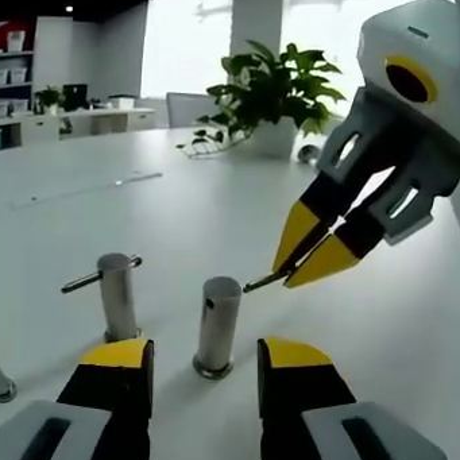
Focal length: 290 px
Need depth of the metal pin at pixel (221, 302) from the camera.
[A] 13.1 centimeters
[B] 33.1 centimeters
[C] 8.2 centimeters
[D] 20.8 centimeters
A
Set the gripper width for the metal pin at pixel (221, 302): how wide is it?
1.8 centimeters
